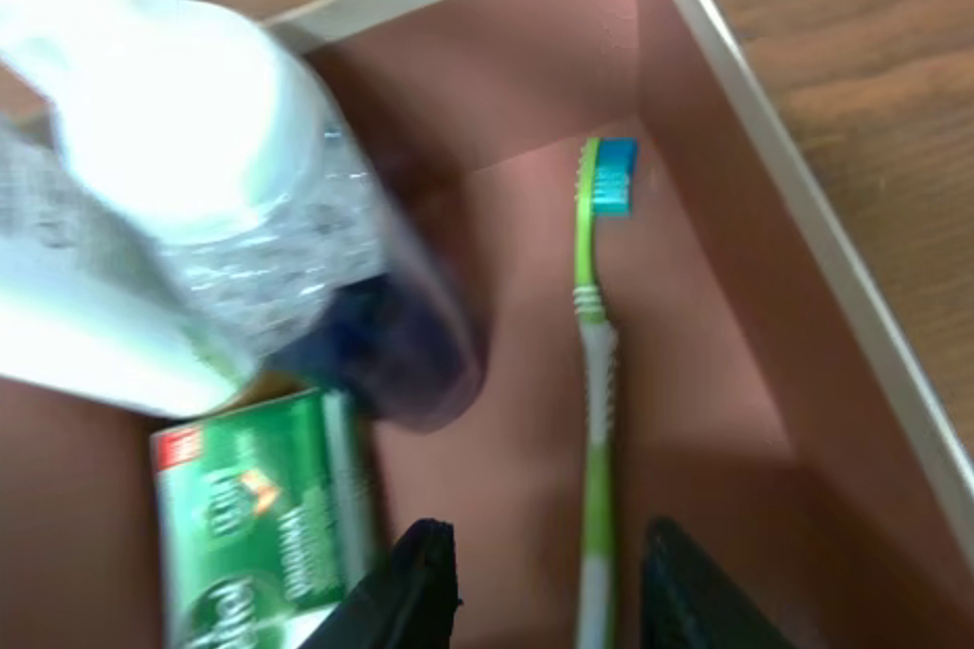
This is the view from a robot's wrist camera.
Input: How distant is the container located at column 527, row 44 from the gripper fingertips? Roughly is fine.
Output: 15 cm away.
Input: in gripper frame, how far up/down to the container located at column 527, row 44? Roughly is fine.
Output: Move 6 cm up.
